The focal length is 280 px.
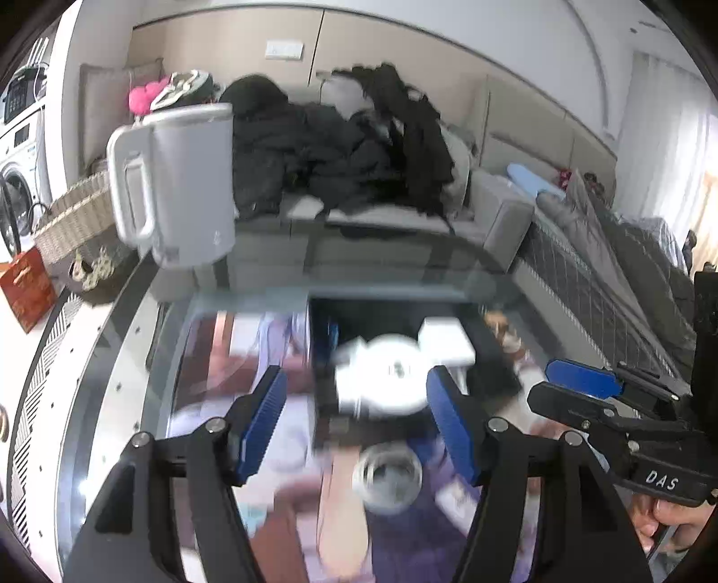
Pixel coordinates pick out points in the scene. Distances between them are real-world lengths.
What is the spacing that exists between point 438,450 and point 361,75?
1226mm

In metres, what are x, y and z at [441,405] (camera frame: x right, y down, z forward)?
(0.031, 0.039, 0.092)

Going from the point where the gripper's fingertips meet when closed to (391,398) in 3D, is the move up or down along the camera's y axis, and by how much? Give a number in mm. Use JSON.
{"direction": "down", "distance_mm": 31}

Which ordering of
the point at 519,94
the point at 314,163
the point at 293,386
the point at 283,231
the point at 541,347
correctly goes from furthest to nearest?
1. the point at 519,94
2. the point at 314,163
3. the point at 283,231
4. the point at 541,347
5. the point at 293,386

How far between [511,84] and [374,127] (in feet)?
3.583

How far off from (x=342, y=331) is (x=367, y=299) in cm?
4.4

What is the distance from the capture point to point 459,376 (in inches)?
9.96

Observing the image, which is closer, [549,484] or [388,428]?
[549,484]

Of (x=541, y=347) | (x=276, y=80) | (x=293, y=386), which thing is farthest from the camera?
(x=276, y=80)

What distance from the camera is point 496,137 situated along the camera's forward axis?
1.195 m

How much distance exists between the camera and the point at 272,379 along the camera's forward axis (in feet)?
0.349

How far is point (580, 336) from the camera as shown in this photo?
0.767 m

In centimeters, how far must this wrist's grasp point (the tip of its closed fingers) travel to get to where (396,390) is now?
5.8

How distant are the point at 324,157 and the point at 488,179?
2.117 ft

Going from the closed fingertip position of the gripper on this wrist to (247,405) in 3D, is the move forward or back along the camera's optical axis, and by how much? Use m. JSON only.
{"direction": "back", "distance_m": 0.042}

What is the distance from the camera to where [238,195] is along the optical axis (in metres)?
0.688

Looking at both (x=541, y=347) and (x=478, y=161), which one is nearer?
(x=541, y=347)

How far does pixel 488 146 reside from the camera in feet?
3.958

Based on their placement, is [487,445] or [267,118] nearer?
[487,445]

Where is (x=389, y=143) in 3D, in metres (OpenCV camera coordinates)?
(0.104, -0.498, 0.786)

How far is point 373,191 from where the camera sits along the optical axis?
81.6 centimetres

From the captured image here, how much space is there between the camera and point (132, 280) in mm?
306

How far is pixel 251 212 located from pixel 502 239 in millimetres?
856

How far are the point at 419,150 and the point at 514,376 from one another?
0.765m

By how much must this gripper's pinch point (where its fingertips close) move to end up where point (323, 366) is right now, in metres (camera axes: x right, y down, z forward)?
(-0.024, 0.015, 0.065)

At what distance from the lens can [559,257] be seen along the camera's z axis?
86.6 centimetres

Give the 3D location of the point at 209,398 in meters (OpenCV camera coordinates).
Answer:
(-0.135, 0.093, 0.215)
